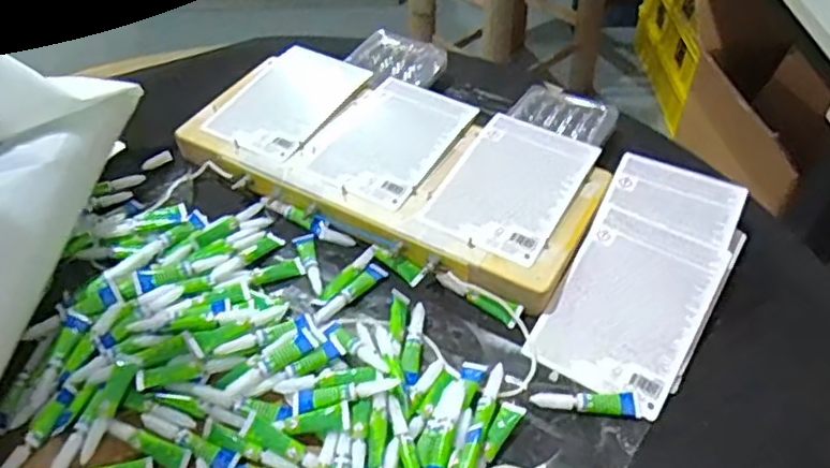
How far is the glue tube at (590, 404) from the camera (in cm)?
51.1
